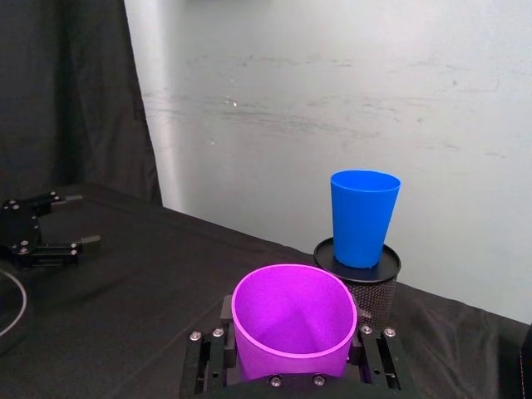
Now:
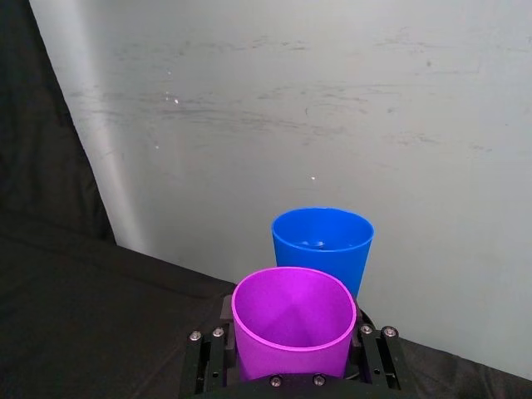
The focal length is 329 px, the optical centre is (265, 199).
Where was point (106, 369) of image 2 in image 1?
[191, 288]
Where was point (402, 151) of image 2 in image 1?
[428, 155]
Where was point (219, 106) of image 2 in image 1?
[272, 110]
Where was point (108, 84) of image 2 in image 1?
[176, 87]
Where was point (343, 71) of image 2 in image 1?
[382, 85]
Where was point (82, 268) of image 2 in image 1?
[160, 226]
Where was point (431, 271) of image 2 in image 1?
[448, 264]
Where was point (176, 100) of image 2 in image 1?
[235, 104]
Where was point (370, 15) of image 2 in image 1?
[407, 41]
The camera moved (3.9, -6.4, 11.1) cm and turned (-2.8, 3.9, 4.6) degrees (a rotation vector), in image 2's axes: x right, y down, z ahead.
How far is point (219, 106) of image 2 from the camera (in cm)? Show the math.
Match in image 1: (272, 110)
Lens distortion: small
Without the rotation = (272, 110) rotated by (2.8, -3.9, -4.6) degrees = (242, 93)
Disparity in x = 242 − 219 = 23 px
Pixels from centre = 242 − 265 = -23 px
Depth = (focal length × move right − pixels from centre × move ahead) ÷ disparity = (329 × 3.9 − (-23) × 11.1) ÷ 23 = (1283.1 − (-255.3)) ÷ 23 = 1538.4 ÷ 23 = 66.9 cm
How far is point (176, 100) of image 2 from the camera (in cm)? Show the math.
Match in image 1: (235, 104)
Lens distortion: small
Without the rotation = (235, 104) rotated by (2.8, -3.9, -4.6) degrees = (203, 89)
Disparity in x = 203 − 176 = 27 px
Pixels from centre = 203 − 265 = -62 px
Depth = (focal length × move right − pixels from centre × move ahead) ÷ disparity = (329 × 3.9 − (-62) × 11.1) ÷ 27 = (1283.1 − (-688.2)) ÷ 27 = 1971.3 ÷ 27 = 73.0 cm
